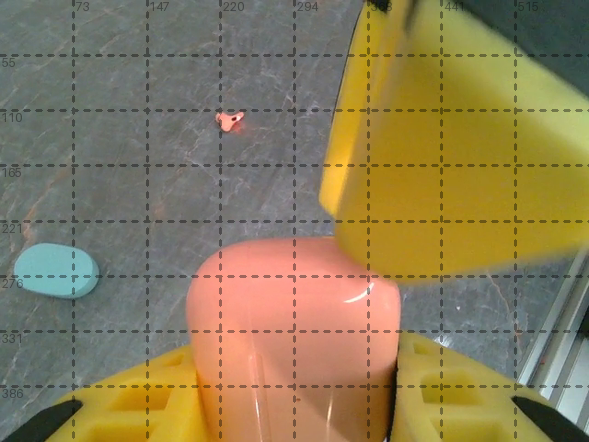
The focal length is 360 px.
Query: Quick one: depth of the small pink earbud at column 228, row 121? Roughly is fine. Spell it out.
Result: thirty-nine centimetres
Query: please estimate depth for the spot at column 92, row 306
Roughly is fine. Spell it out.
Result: thirty-one centimetres
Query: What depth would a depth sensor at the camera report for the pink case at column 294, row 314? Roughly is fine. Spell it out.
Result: seven centimetres
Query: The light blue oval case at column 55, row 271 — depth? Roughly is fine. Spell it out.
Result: twenty-nine centimetres
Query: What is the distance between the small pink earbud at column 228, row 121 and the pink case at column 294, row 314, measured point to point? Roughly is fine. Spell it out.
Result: thirty-five centimetres
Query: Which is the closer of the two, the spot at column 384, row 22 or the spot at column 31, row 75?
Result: the spot at column 384, row 22
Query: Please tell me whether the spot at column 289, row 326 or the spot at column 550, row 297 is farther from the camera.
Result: the spot at column 550, row 297
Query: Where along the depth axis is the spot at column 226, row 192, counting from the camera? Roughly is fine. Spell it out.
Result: thirty-six centimetres
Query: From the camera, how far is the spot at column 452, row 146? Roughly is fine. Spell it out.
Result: four centimetres
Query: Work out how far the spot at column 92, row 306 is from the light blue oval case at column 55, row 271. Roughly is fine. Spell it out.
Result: four centimetres
